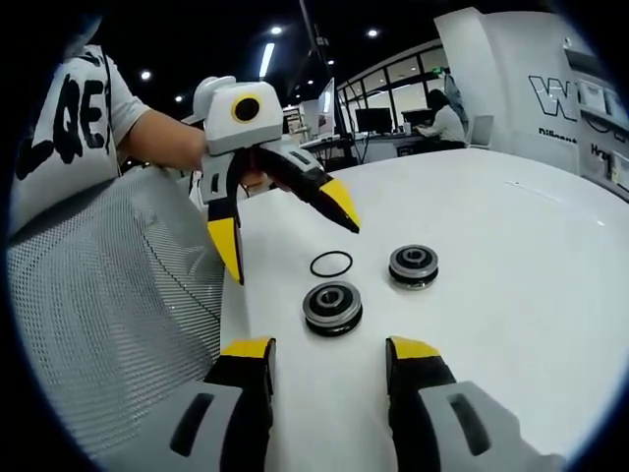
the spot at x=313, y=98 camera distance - 4.35 m
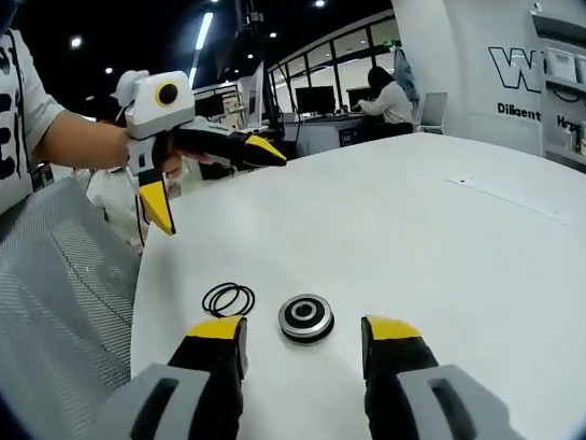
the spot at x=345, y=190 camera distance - 0.43 m
